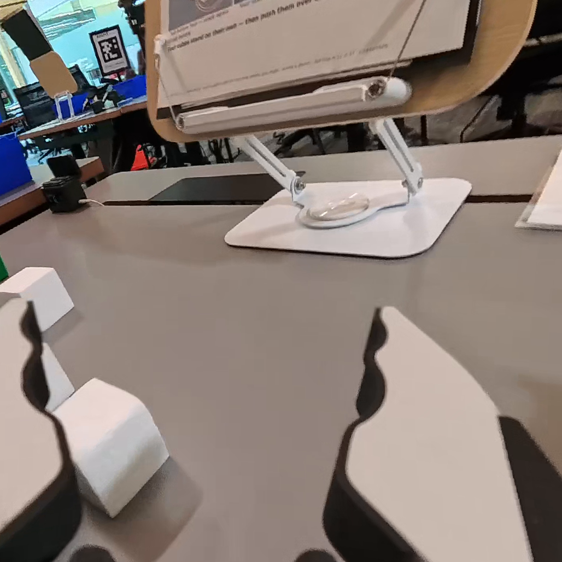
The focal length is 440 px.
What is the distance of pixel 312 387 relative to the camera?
0.939ft

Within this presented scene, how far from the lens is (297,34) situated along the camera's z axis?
361 millimetres

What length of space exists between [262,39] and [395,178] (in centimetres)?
25.0

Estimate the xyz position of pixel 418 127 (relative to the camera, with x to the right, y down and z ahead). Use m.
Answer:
(0.773, -0.908, 2.985)

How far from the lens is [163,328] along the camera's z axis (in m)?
0.38

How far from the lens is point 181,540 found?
0.676 ft

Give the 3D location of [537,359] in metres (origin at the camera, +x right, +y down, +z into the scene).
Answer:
(0.140, 0.048, 0.279)

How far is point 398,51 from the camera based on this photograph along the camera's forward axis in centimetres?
32.3

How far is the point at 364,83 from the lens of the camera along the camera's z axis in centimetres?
32.9

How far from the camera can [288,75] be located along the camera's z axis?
1.203ft

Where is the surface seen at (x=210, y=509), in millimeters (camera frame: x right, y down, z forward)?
(-40, 122, 219)

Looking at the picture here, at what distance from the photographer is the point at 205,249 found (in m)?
0.51

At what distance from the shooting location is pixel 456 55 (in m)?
0.31
